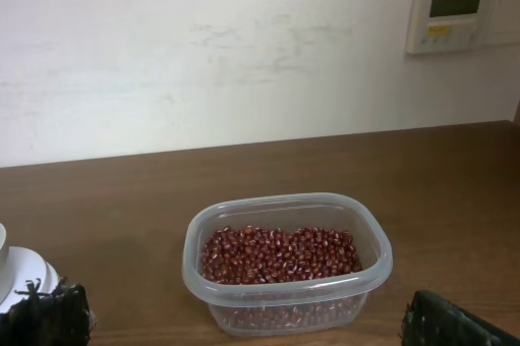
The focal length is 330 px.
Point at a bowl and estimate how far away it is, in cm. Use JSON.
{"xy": [316, 304], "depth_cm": 24.3}
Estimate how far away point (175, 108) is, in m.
0.592
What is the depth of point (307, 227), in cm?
32.4
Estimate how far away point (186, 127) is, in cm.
61.1
